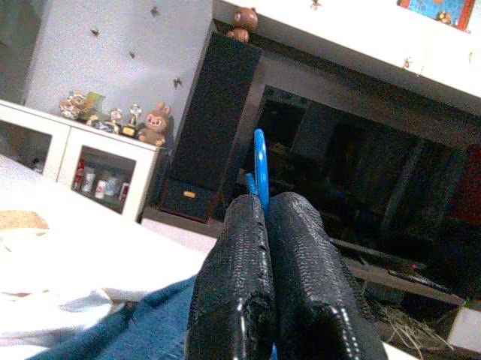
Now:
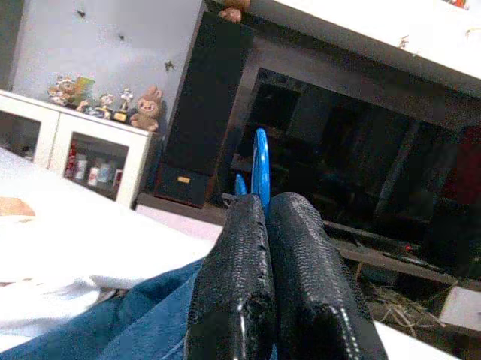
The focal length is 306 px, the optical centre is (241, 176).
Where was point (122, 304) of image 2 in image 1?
[131, 316]
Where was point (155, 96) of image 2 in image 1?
[163, 112]
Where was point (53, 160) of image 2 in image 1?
[62, 173]
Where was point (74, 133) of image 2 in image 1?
[83, 147]
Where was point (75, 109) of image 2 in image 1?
[85, 123]
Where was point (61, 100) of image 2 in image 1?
[72, 114]
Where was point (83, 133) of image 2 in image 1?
[92, 147]
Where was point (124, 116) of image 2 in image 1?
[132, 131]
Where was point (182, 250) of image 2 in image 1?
[188, 264]
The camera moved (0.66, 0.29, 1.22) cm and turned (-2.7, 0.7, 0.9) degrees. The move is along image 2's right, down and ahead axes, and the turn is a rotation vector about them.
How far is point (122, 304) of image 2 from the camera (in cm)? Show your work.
Match in image 1: (131, 316)
Lens distortion: small
With the camera's turn undone = (131, 316) rotated by (2.7, -0.7, -0.9) degrees = (131, 301)
Disparity in x = 131 - 122 = 9 px, too small to triangulate
Depth ~ 30.1 cm
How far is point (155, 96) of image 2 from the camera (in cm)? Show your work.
Match in image 1: (163, 112)
Lens distortion: small
With the camera's turn undone = (163, 112) rotated by (2.7, -0.7, -0.9) degrees = (157, 98)
Disparity in x = 157 - 155 = 2 px, too small to triangulate
Depth ~ 148.4 cm
